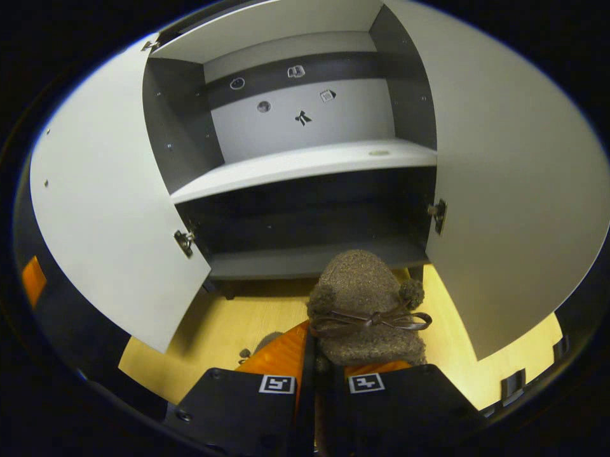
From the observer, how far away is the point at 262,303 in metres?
0.484

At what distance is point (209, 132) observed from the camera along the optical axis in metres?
0.477

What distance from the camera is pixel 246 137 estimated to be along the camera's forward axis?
520mm

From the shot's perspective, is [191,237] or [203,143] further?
[203,143]

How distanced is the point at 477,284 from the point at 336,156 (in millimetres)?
293

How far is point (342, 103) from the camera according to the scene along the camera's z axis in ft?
1.443

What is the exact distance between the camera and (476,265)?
18.0cm

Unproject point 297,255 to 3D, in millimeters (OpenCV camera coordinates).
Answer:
(-15, 64, 421)

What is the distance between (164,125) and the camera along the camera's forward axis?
299 millimetres

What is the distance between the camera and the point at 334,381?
0.063 meters

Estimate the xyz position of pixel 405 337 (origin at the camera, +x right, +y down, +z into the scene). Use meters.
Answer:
(0.053, 0.067, 0.086)

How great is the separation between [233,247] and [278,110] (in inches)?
17.00

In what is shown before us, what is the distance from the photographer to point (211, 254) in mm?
463

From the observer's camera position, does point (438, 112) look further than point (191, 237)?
No

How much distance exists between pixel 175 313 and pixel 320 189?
50.6 cm

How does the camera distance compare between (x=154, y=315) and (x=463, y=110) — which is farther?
(x=154, y=315)

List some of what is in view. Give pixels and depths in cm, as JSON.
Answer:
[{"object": "fuzzy brown shoe", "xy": [364, 305], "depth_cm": 11.6}]

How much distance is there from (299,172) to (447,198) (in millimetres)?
215
